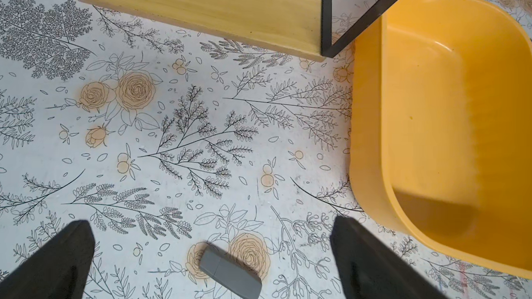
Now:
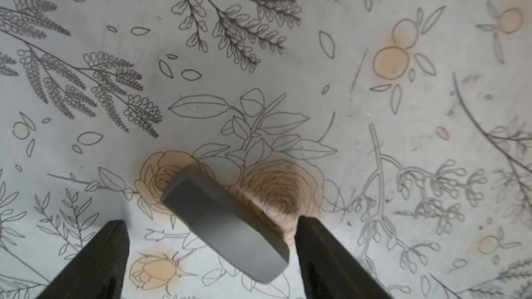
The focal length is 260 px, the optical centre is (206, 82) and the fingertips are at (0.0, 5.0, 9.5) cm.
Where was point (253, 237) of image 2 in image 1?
[242, 273]
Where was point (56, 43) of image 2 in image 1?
[149, 208]
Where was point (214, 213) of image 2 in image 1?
[223, 266]
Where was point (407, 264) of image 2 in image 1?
[320, 274]
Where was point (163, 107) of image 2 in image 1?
[191, 223]
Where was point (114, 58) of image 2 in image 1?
[171, 208]
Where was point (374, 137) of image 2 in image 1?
[275, 211]
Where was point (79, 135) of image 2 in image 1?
[160, 246]
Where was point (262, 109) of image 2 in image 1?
[228, 212]
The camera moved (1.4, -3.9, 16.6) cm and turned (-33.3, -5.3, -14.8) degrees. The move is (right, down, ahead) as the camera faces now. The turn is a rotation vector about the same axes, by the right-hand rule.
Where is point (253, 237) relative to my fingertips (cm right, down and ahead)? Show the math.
Same point in image 1: (242, 273)
Lens distortion: small
With the camera's turn undone = (242, 273) rotated by (33.3, 5.3, 14.8) degrees = (234, 103)
Parallax in y = 103 − 237 = -134 px
Pixels from centre = 103 − 82 = 21 px
Depth = (focal length × move down − pixels from centre × move ahead) ÷ parallax = (260 × (-3.9) − 21 × 16.6) ÷ (-134) = (-1014 − 348.6) ÷ (-134) = -1362.6 ÷ (-134) = 10.2 cm
Right of the camera ≈ 1.8 cm
Down from the camera ≈ 5.7 cm
Offset = (right, down, depth) − fingertips = (1.8, 5.7, 10.2) − (0.0, 5.0, 9.5) = (1.8, 0.7, 0.7) cm
Would the fingertips close on that exact spot? yes
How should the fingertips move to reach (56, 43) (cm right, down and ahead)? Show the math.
Same point in image 1: (149, 208)
Lens distortion: small
With the camera's turn undone = (149, 208) rotated by (33.3, 5.3, 14.8) degrees = (169, 35)
Parallax in x = 169 − 56 = 113 px
Pixels from centre = 169 − 206 = -37 px
Depth = (focal length × move right − pixels from centre × move ahead) ÷ parallax = (260 × 1.4 − (-37) × 16.6) ÷ 113 = (364 − (-614.2)) ÷ 113 = 978.2 ÷ 113 = 8.7 cm
Right of the camera = (x − centre x) × depth ÷ focal length = (56 − 206) × 8.7 ÷ 260 = -5.0 cm
Down from the camera = (y − centre y) × depth ÷ focal length = (43 − 82) × 8.7 ÷ 260 = -1.3 cm
Offset = (right, down, depth) − fingertips = (-5.0, -1.3, 8.7) − (0.0, 5.0, 9.5) = (-5.0, -6.3, -0.8) cm
Would the fingertips close on that exact spot? no
